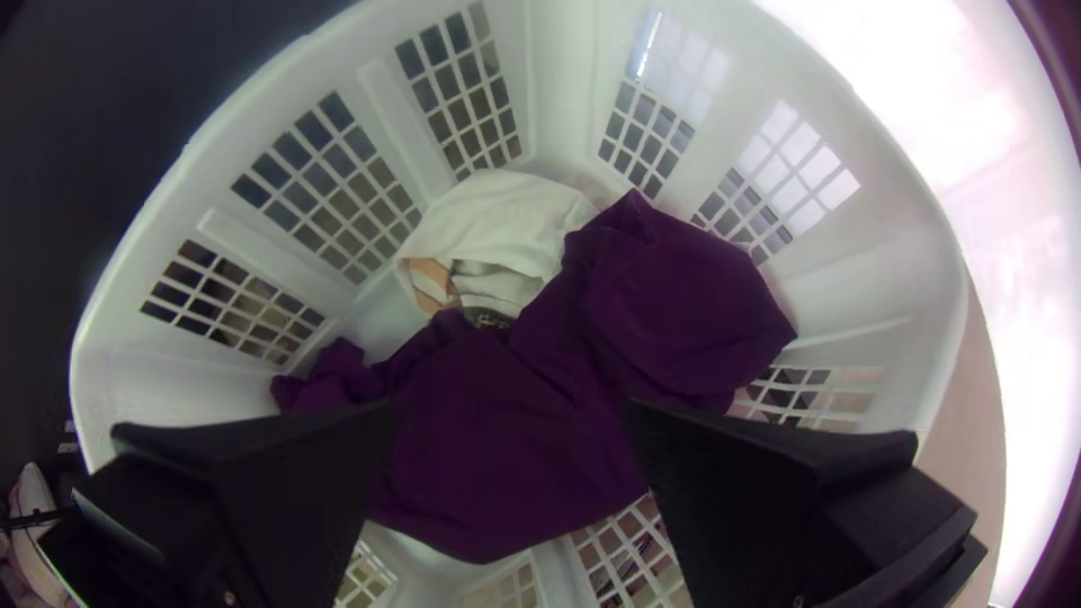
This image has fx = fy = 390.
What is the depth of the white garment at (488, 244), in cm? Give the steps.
True size ≈ 18.1 cm
Edges: (424, 314), (549, 179)
Apparent size = √((549 − 424)² + (314 − 179)²) = 184 px
Depth = focal length × true size / apparent size = 390 × 18.1 / 184 = 38.4 cm
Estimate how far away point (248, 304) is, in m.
0.28
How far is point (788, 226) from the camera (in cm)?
24.4
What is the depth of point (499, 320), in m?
0.35
